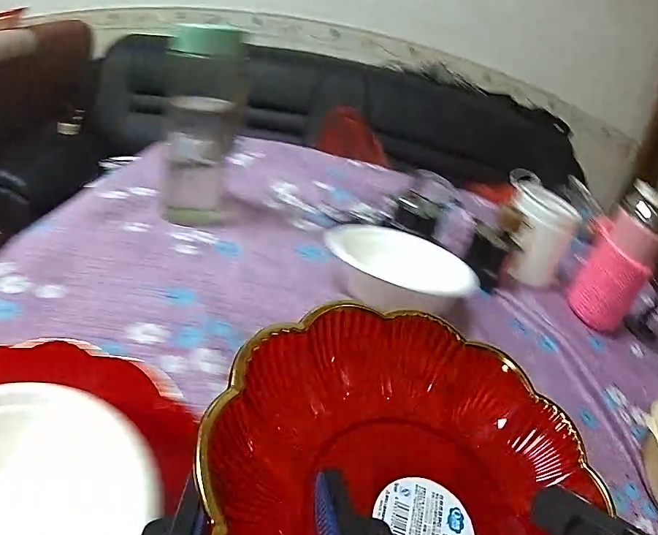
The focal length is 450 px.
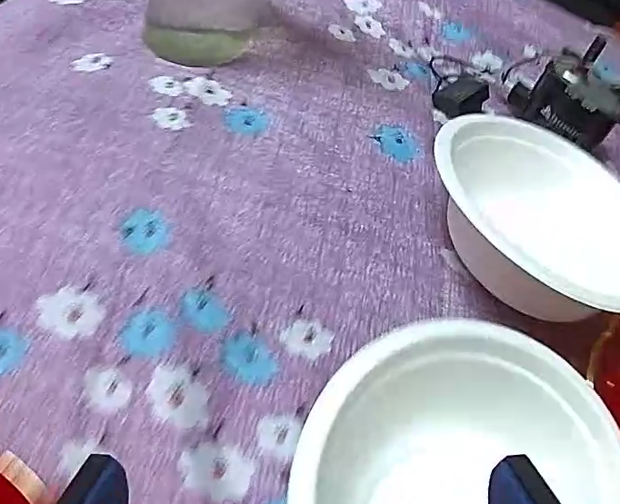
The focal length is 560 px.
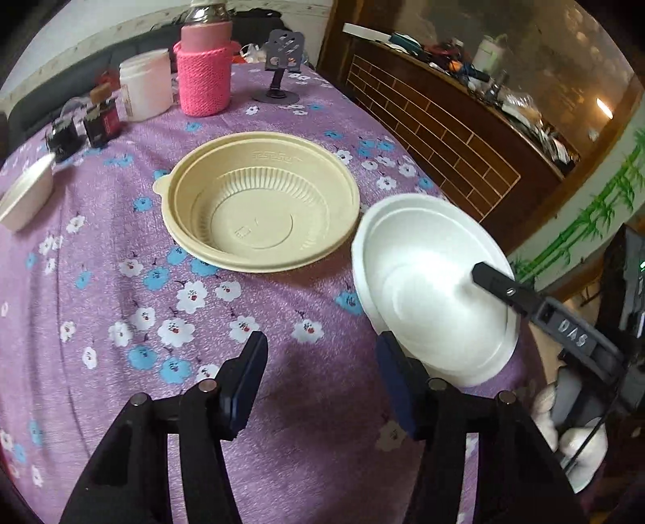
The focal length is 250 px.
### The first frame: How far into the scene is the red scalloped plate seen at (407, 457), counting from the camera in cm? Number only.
16.2

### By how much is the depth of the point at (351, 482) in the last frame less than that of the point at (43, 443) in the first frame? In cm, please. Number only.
5.7

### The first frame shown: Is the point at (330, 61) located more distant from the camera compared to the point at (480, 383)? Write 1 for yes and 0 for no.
1

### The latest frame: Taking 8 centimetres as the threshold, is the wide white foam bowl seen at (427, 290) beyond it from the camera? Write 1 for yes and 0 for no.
1

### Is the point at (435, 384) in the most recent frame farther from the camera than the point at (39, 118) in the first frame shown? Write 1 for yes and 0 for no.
0

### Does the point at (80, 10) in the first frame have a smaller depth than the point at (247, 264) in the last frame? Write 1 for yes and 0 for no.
0

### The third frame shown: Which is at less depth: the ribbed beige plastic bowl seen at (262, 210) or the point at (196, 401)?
point at (196, 401)

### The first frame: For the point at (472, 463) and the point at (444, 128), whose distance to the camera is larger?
point at (444, 128)

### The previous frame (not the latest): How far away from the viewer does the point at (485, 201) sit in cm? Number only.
28.3

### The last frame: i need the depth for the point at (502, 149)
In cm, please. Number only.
53.8

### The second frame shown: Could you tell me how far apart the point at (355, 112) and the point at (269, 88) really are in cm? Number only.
5.2

